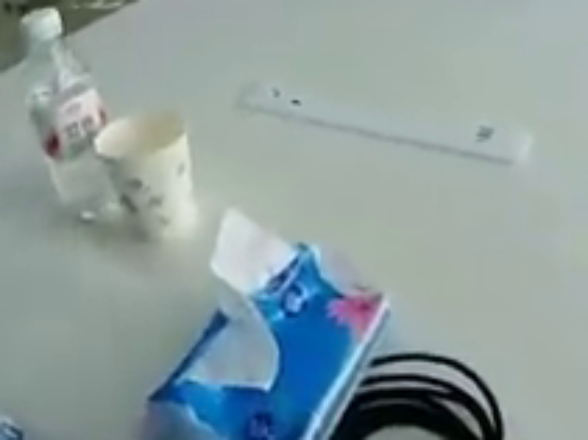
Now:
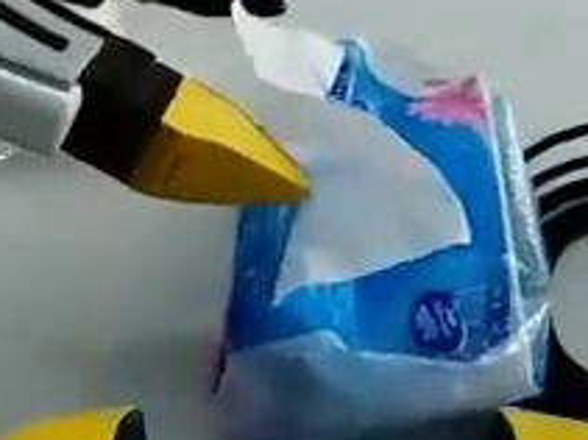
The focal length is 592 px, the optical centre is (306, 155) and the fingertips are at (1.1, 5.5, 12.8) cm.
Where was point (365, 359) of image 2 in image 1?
[205, 428]
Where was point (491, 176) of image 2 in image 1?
[333, 366]
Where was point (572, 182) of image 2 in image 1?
[410, 387]
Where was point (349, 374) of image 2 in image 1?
[196, 431]
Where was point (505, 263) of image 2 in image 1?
[311, 414]
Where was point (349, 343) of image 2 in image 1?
[201, 419]
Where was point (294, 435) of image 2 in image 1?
out of view
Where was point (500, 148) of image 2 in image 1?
[361, 349]
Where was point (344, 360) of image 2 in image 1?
[195, 423]
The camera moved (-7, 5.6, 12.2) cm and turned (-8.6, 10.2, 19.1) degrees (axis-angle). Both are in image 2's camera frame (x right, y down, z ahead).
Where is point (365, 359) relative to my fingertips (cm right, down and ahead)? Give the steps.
Match in image 1: (205, 428)
Lens distortion: significant, but it mostly cancels in the depth
With the camera's turn undone = (205, 428) rotated by (8.6, -10.2, -19.1) degrees = (183, 369)
Shift in x = 183 - 365 = -182 px
Pixels from centre = 183 - 306 = -123 px
Depth = (focal length * move right - pixels from centre * move ahead) / shift = (592 * (-7) - (-123) * 12.2) / (-182) = (-4144 - (-1500.6)) / (-182) = -2643.4 / (-182) = 14.5 cm
Right of the camera ~ 1.5 cm
Down from the camera ~ 5.2 cm
From the fingertips = (right, down, depth) - fingertips = (1.5, 5.2, 14.5) - (1.1, 5.5, 12.8) = (0.4, -0.3, 1.7) cm
Between the fingers? no
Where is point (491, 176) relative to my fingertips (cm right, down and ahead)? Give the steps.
Match in image 1: (333, 366)
Lens distortion: small
With the camera's turn undone = (333, 366) rotated by (8.6, -10.2, -19.1) degrees = (281, 269)
Shift in x = 281 - 491 = -210 px
Pixels from centre = 281 - 306 = -25 px
Depth = (focal length * move right - pixels from centre * move ahead) / shift = (592 * (-7) - (-25) * 12.2) / (-210) = (-4144 - (-305)) / (-210) = -3839 / (-210) = 18.3 cm
Right of the camera ~ 5.9 cm
Down from the camera ~ 0.7 cm
From the fingertips = (right, down, depth) - fingertips = (5.9, 0.7, 18.3) - (1.1, 5.5, 12.8) = (4.8, -4.8, 5.5) cm
Between the fingers? no
